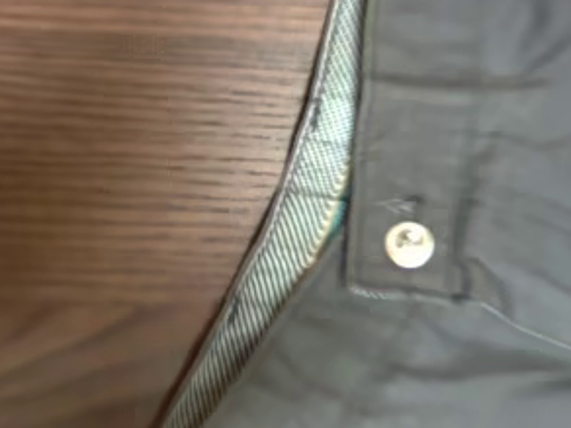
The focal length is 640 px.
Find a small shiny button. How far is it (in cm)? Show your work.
Pixel: (409, 237)
Endpoints: (392, 227), (425, 260)
Span in the image = √((425 - 392)² + (260 - 227)²) = 47 px
True span ≈ 1.7 cm
Distance = focal length × true span / span in the image = 640 × 1.7 / 47 = 23.1 cm
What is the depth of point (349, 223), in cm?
22.2
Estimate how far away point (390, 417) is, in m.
0.240
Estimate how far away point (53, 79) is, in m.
0.206
